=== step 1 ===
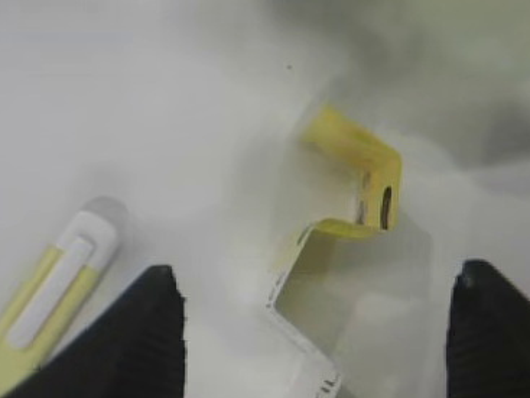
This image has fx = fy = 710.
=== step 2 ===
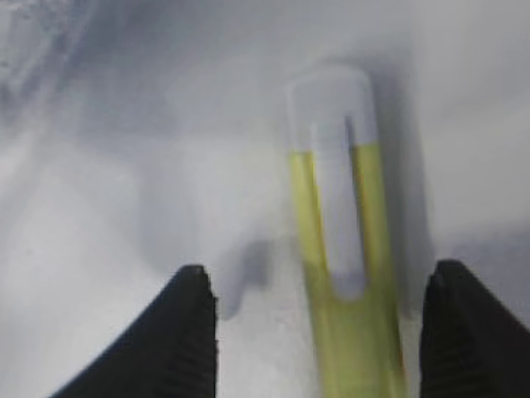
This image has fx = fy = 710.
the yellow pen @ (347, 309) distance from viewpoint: 12.0 centimetres
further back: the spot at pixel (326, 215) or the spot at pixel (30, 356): the spot at pixel (30, 356)
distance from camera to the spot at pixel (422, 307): 12.9 centimetres
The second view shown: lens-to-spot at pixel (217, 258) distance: 13.3 centimetres
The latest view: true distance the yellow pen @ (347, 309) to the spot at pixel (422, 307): 1.7 centimetres
